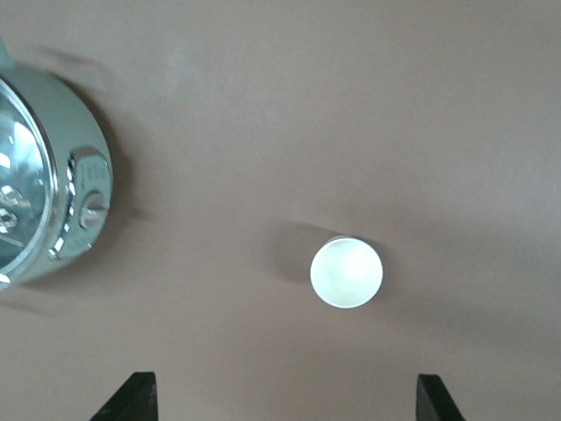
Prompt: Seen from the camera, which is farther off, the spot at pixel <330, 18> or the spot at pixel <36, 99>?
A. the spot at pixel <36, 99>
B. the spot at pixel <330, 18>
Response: B

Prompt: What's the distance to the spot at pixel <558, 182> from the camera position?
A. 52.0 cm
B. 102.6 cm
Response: A

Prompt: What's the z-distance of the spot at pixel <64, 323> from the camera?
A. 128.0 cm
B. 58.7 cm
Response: B

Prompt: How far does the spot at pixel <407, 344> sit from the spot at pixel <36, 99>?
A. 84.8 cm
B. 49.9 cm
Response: B

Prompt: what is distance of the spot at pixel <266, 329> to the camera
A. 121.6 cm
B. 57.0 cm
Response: B

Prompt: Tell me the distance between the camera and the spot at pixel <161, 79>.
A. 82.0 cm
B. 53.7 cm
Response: B

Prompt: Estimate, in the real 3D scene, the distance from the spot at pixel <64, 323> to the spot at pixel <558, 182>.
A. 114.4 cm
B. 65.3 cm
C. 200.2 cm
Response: B

